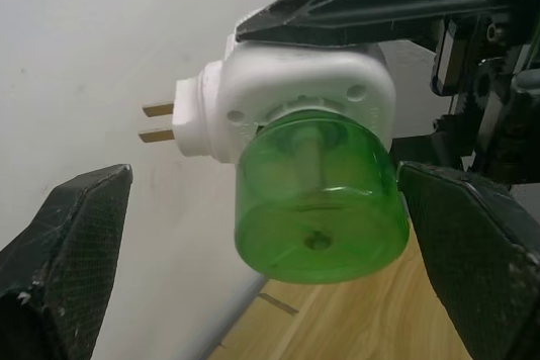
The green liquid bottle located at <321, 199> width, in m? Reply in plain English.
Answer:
The estimated width of the green liquid bottle located at <321, 199> is 0.039 metres.
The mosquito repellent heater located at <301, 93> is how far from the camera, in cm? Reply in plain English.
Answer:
From where the picture was taken, the mosquito repellent heater located at <301, 93> is about 10.1 centimetres away.
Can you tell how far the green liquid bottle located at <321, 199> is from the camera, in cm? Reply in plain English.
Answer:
The depth of the green liquid bottle located at <321, 199> is 8.6 centimetres.
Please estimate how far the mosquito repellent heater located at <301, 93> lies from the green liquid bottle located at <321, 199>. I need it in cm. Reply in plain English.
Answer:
The Euclidean distance from the mosquito repellent heater located at <301, 93> to the green liquid bottle located at <321, 199> measures 2.9 centimetres.
